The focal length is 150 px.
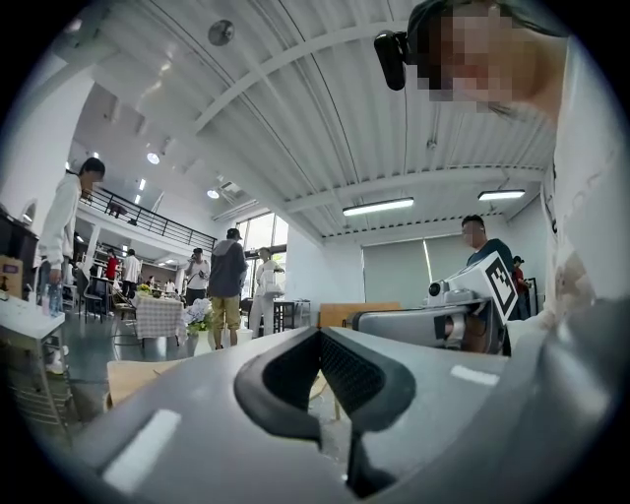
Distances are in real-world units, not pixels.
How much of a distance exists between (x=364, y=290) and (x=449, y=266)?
235.7 centimetres

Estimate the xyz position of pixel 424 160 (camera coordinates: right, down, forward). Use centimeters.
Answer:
(153.5, -132.2, 162.6)

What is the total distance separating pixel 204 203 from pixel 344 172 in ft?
23.342

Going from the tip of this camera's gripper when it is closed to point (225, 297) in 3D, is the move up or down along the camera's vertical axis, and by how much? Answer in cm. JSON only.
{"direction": "down", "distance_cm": 48.9}

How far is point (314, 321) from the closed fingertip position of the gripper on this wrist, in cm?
418.3

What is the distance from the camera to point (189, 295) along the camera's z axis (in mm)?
2319

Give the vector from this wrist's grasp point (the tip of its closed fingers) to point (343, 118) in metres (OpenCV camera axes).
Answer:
(0.276, -1.506, 1.142)

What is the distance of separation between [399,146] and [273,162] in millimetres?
1698

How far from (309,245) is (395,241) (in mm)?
2498

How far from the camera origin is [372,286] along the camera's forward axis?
12.172ft

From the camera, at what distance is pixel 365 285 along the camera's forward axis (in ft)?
12.393

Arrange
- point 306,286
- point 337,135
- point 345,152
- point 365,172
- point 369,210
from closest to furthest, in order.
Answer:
point 337,135
point 345,152
point 365,172
point 369,210
point 306,286

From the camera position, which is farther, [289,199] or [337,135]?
[289,199]

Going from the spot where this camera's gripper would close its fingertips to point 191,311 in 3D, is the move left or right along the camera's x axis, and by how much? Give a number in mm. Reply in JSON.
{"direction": "left", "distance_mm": 602}

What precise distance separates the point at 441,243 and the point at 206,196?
371.50 inches

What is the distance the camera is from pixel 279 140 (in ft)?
4.934

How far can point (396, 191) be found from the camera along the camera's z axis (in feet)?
7.681

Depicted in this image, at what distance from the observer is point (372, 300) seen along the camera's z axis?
361.9 cm

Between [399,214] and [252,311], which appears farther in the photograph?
[399,214]

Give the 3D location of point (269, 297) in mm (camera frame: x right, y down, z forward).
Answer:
(-793, 739, 2373)

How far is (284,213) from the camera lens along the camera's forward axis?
2695 millimetres

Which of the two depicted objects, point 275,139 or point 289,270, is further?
point 289,270

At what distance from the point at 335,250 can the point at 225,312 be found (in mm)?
3233

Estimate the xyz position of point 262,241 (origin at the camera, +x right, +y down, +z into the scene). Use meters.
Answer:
(-2.157, -0.486, 5.702)

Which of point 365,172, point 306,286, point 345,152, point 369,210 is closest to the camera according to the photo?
point 345,152

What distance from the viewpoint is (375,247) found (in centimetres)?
395.0

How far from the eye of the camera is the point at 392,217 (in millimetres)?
3194
